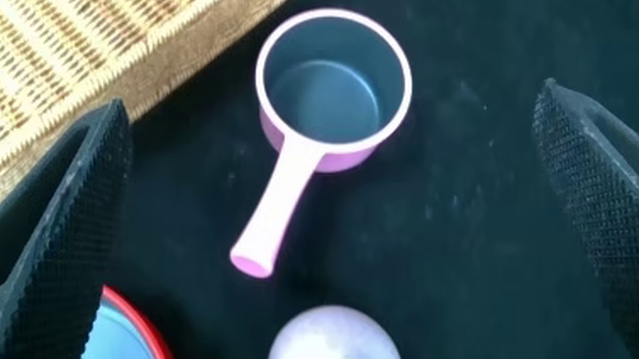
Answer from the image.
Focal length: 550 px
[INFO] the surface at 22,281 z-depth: 7.4 cm.
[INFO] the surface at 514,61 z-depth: 37.8 cm.
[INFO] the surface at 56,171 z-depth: 9.4 cm.
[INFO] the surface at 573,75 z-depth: 38.2 cm.
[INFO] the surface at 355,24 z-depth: 31.4 cm.
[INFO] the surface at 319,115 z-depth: 34.4 cm.
